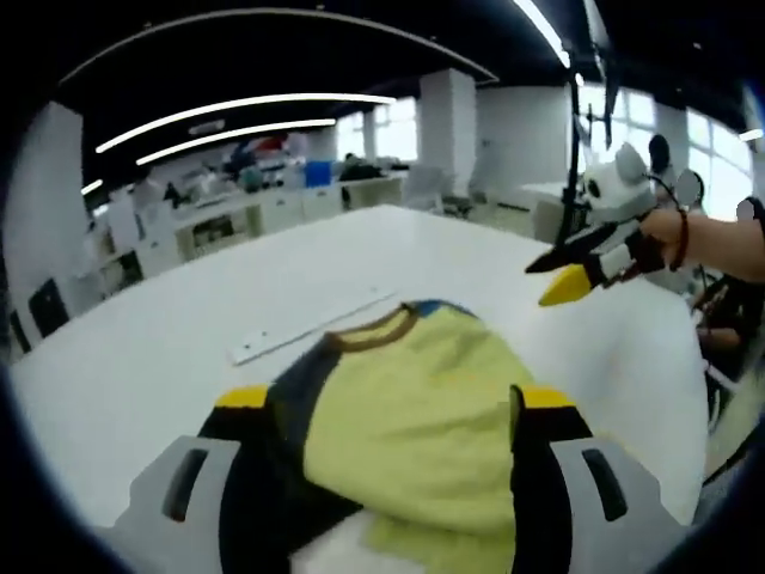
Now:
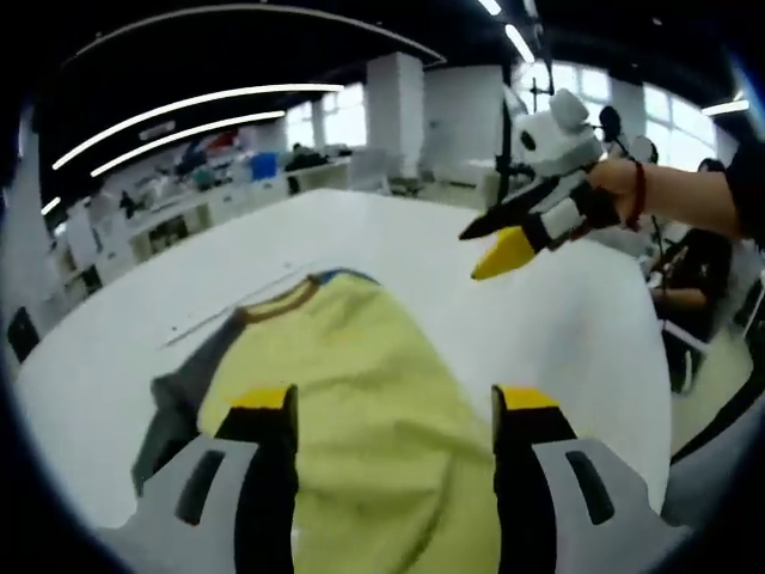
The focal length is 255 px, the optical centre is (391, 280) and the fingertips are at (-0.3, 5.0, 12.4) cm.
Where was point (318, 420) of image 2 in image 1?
[432, 463]
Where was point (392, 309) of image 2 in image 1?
[502, 349]
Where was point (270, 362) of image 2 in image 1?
[373, 400]
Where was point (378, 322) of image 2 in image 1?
[489, 363]
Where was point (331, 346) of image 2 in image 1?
[440, 386]
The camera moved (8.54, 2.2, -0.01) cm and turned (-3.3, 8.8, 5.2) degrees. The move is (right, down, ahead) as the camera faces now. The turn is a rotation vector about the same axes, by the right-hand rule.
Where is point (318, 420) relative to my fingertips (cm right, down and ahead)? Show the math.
Same point in image 1: (432, 463)
Lens distortion: too large to triangulate
Estimated depth ≈ 17.2 cm
Right of the camera ≈ -5.7 cm
Down from the camera ≈ 10.9 cm
Offset = (right, down, depth) − fingertips = (-5.7, 10.9, 17.2) − (-0.3, 5.0, 12.4) = (-5.4, 5.9, 4.8) cm
Between the fingers? no
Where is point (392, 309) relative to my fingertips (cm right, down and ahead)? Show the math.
Same point in image 1: (502, 349)
Lens distortion: too large to triangulate
Estimated depth ≈ 27.3 cm
Right of the camera = (x − centre x) × depth / focal length = (392 − 391) × 27.3 / 255 = 0.1 cm
Down from the camera = (y − centre y) × depth / focal length = (309 − 280) × 27.3 / 255 = 3.1 cm
Offset = (right, down, depth) − fingertips = (0.1, 3.1, 27.3) − (-0.3, 5.0, 12.4) = (0.4, -1.9, 14.9) cm
Between the fingers? no
